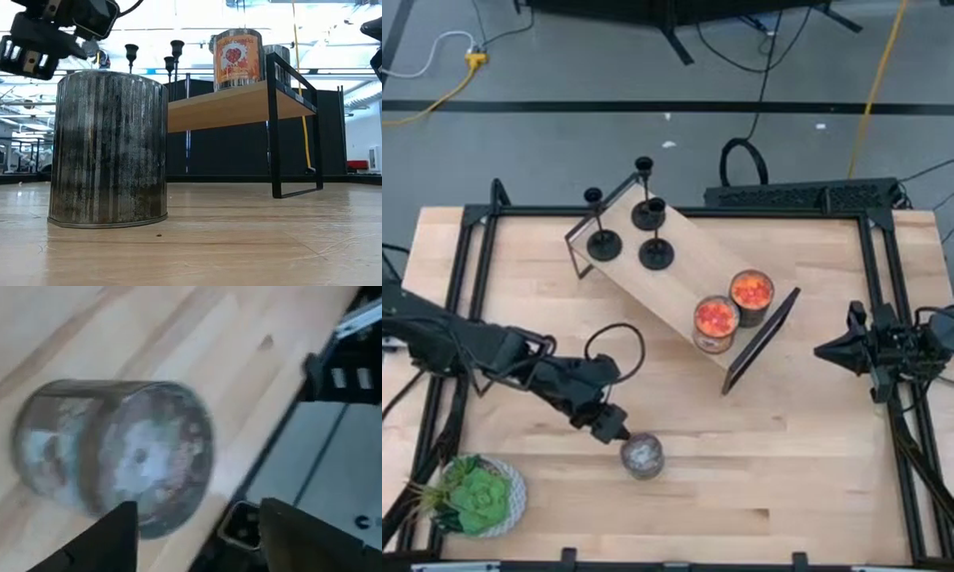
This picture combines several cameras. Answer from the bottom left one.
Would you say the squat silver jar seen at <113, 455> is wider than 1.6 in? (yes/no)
Yes

